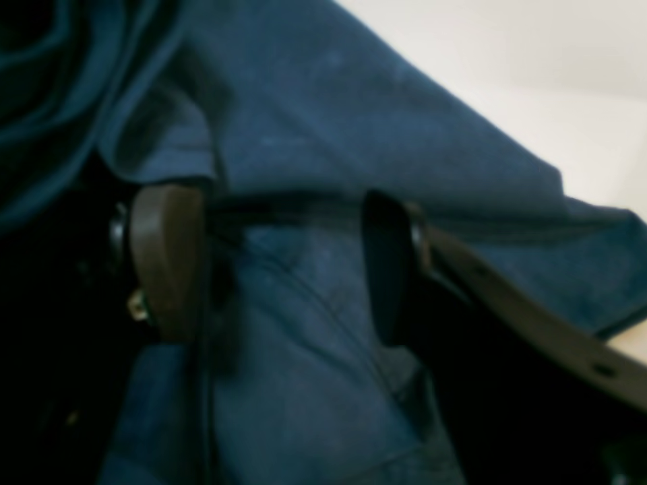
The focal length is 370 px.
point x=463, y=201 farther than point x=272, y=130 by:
24 millimetres.
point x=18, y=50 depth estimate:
89 millimetres.
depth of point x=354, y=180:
121 millimetres.
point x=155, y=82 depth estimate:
102 millimetres.
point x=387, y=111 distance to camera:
127 millimetres.
